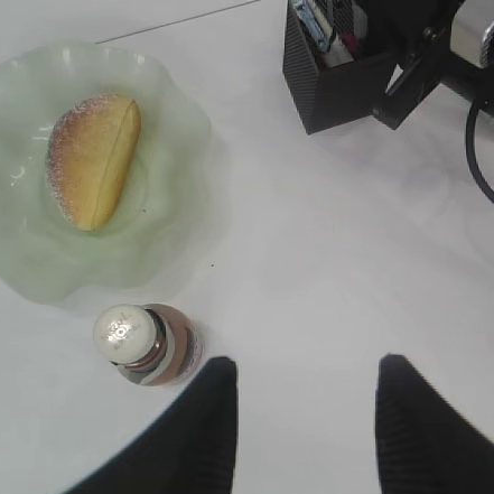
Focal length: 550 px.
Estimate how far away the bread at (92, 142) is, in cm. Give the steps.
Actual size ≈ 10.8 cm
Edges: (68, 220), (108, 95)
Size in pixels = √((108 - 68)² + (220 - 95)²) = 131 px
Depth = focal length · actual size / size in pixels = 550 · 10.8 / 131 = 45.3 cm
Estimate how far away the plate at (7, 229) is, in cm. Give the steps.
Actual size ≈ 21.8 cm
Edges: (35, 301), (95, 45)
Size in pixels = √((95 - 35)² + (301 - 45)²) = 263 px
Depth = focal length · actual size / size in pixels = 550 · 21.8 / 263 = 45.6 cm
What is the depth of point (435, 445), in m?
0.083
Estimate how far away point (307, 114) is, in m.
0.491
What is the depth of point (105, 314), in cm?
30.6
